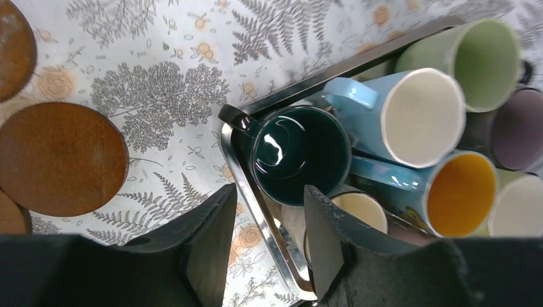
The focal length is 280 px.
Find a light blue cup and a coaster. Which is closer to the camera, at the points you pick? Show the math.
Light blue cup: at (400, 113), depth ≈ 23.0 cm
Coaster: at (63, 146), depth ≈ 25.4 cm
Compare the depths: 23.0 < 25.4
Closer: light blue cup
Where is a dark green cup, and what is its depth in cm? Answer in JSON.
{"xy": [296, 148], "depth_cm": 30.6}
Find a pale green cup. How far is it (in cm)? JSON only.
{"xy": [472, 51], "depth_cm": 30.6}
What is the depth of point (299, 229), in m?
0.273
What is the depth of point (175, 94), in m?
0.281
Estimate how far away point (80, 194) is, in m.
0.264
